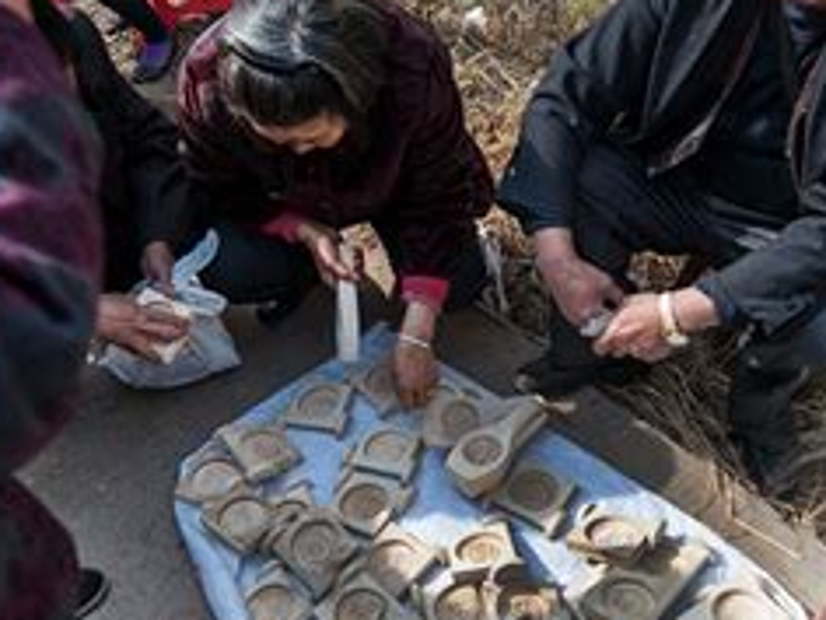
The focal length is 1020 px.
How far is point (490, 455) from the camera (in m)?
2.362
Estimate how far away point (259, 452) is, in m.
2.482
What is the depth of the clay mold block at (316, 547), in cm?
226.6
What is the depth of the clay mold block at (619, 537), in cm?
226.6
